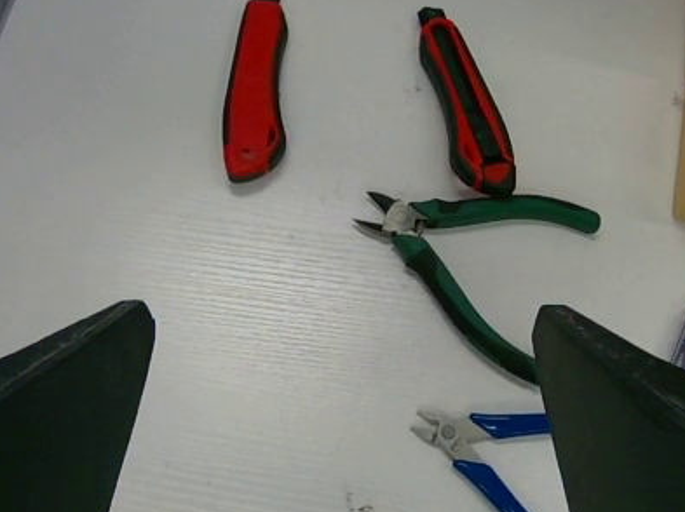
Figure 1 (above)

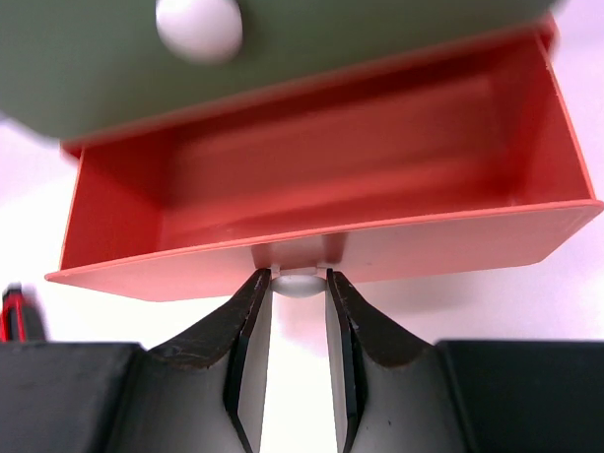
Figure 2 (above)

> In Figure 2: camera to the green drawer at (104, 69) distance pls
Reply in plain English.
Maybe 116 mm.
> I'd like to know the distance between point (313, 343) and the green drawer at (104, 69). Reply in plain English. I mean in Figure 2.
Around 188 mm, point to point.
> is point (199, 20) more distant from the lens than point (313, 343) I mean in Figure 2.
no
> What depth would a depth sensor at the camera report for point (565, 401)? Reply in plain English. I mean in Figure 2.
It's about 30 mm away.
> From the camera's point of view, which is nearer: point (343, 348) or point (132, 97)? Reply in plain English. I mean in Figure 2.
Point (343, 348) sits closer.
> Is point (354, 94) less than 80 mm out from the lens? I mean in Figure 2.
no
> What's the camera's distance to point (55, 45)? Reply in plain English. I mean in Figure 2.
Around 108 mm.
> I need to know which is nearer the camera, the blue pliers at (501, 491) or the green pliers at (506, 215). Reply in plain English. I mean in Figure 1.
Going with the blue pliers.
